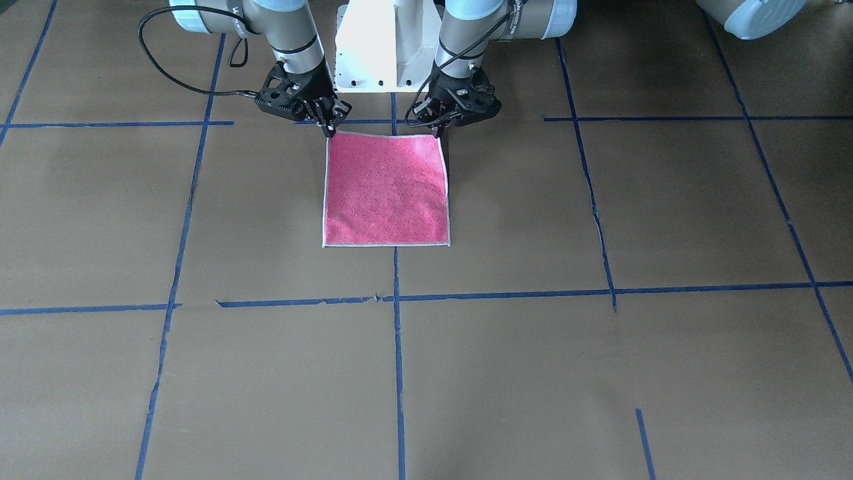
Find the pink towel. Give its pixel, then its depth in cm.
(380, 191), 91.8 cm
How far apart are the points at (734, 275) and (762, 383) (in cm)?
20.0
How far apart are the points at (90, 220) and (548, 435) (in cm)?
91.6
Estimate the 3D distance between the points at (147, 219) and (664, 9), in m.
1.311
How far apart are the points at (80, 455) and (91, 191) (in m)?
0.480
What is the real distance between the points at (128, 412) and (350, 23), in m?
0.860
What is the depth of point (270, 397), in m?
0.755
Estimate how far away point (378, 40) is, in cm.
99.8
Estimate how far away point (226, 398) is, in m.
0.754
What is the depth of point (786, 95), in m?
1.079
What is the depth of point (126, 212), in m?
0.880
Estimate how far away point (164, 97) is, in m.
0.992
